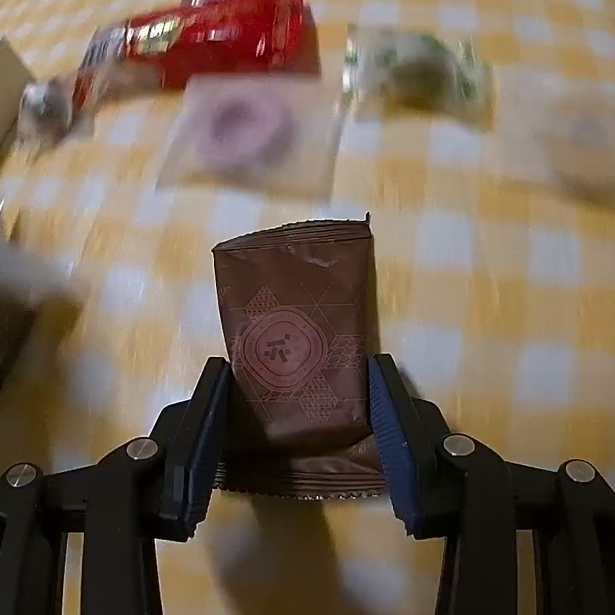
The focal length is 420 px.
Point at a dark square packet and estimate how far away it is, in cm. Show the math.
Location: (295, 309)
Edges: (231, 362), (366, 357)
Apparent span = √((366 - 231)² + (362 - 357)²) = 135 px
Actual span ≈ 3.8 cm
Distance = focal length × actual span / apparent span = 420 × 3.8 / 135 = 11.8 cm
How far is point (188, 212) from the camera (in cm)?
15.8
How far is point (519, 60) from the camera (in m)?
0.146
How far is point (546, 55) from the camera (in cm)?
14.4
